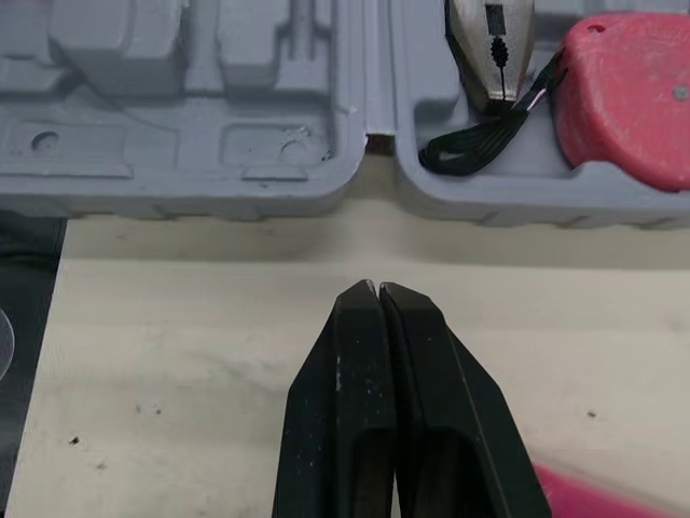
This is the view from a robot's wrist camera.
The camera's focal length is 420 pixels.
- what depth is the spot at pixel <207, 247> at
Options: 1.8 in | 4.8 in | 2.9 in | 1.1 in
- 4.8 in
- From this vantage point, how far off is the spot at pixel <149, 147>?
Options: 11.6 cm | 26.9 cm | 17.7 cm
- 11.6 cm
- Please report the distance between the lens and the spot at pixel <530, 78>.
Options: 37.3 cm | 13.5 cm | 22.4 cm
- 13.5 cm
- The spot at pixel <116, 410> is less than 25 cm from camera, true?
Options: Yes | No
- Yes
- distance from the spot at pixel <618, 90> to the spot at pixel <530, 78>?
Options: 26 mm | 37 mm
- 26 mm
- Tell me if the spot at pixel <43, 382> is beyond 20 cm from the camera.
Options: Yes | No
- No
